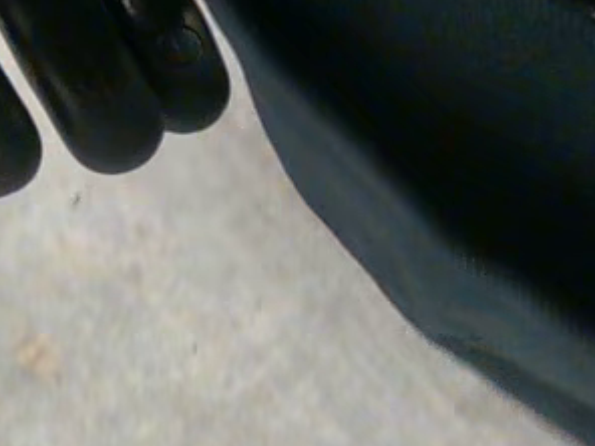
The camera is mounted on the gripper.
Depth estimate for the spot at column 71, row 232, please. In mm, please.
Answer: 697 mm.
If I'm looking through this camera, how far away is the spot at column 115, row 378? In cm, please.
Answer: 69.2 cm.
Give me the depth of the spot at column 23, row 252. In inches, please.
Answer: 27.0 in.
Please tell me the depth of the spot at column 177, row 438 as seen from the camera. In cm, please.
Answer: 69.7 cm.
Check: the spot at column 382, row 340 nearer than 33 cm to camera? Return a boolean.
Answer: False
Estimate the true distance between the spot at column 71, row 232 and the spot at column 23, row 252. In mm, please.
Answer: 46 mm.
